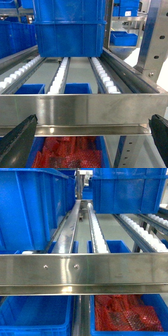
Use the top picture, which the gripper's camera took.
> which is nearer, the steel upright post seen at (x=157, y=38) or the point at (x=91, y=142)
The steel upright post seen at (x=157, y=38).
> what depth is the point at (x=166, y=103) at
269 millimetres.
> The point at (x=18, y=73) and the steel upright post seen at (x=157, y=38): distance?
422 millimetres.
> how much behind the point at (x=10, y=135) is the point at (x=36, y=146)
618 millimetres.
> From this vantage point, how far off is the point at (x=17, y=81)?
439 millimetres.
